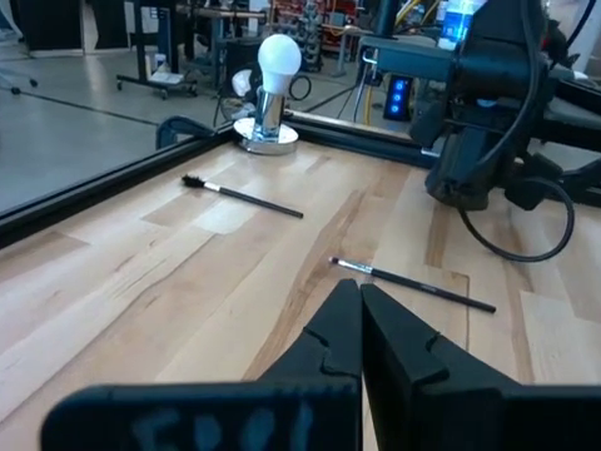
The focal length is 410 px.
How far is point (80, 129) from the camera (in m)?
2.915
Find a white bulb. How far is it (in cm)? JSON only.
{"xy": [279, 51], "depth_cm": 53.7}
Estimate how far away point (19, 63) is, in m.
4.345
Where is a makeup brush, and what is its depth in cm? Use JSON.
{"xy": [193, 182], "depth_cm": 45.9}
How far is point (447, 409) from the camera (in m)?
0.050
